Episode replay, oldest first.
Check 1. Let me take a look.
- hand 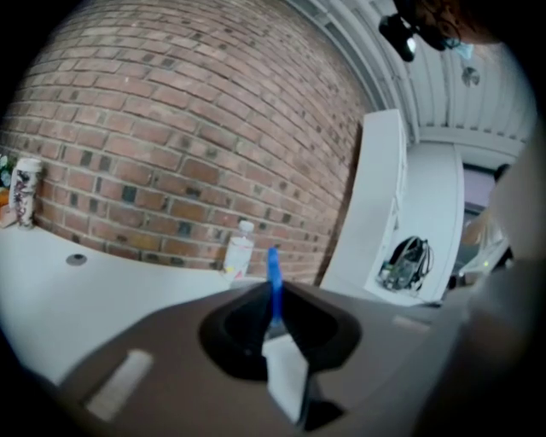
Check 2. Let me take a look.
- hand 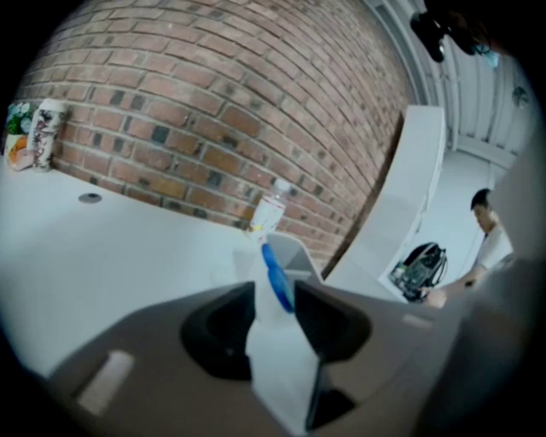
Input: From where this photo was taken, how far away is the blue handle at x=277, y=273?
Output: Looks like 4.1 inches.
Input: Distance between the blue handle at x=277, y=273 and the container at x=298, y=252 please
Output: I get 5.7 inches.
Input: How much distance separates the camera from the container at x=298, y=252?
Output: Depth: 9.4 inches.
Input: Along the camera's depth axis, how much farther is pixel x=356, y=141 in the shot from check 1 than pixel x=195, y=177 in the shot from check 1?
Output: It's 17.3 inches farther away.
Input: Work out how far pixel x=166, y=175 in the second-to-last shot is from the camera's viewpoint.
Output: About 10.7 inches from the camera.
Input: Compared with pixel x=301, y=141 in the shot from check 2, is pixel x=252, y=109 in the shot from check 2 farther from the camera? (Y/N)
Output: N.
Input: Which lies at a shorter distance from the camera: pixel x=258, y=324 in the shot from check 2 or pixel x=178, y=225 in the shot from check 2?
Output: Pixel x=258, y=324 in the shot from check 2 sits closer.
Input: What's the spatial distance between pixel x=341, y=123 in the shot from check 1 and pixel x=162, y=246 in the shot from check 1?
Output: They're about 40.9 inches apart.
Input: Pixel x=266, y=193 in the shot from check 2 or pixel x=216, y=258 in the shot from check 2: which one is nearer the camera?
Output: Should be pixel x=216, y=258 in the shot from check 2.
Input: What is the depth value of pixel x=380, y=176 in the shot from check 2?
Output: 25.6 inches or so.
